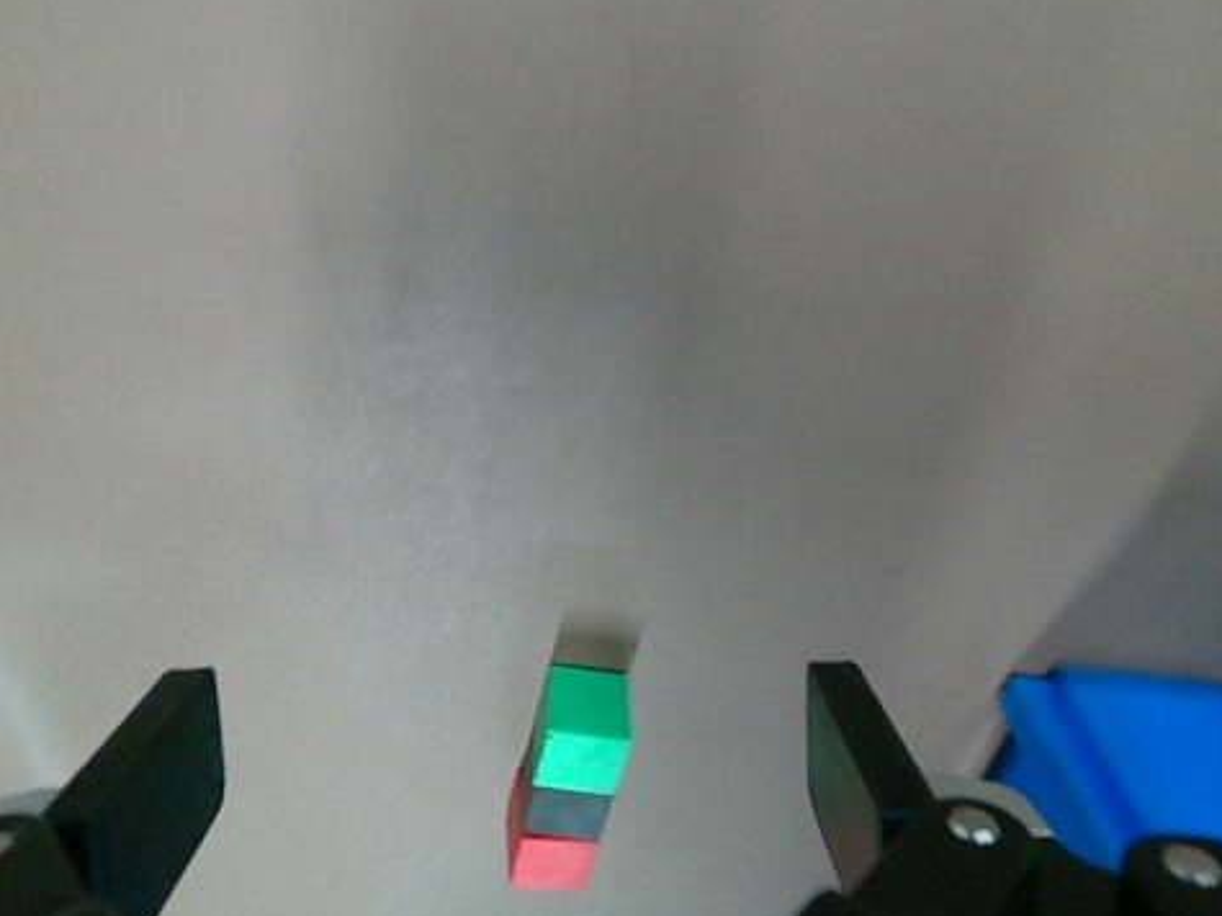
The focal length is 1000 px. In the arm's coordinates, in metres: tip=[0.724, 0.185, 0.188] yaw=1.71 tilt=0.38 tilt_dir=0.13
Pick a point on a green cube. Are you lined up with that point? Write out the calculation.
Green cube: pixel (582, 726)
Spot straight below the gripper: (541, 221)
Gap right in the picture ≈ 0.011 m
Gap up in the picture ≈ -0.222 m
Picture right, in the arm's axes = (cos(yaw), sin(yaw)) = (cos(1.71), sin(1.71)) = (-0.139, 0.990)
Picture up, in the arm's axes = (-sin(yaw), cos(yaw)) = (-0.990, -0.139)
Move = gap right × picture right + gap up × picture up = 0.011 × (-0.139, 0.990) + (-0.222) × (-0.990, -0.139) = (0.218, 0.042) m
New position = tip + move = (0.724, 0.185) + (0.218, 0.042) = (0.942, 0.227) m
Length of the move = √(0.218² + 0.042²) = 0.222 m
Lined up (within 0.02 m)? 0.222 ≥ 0.02, so no
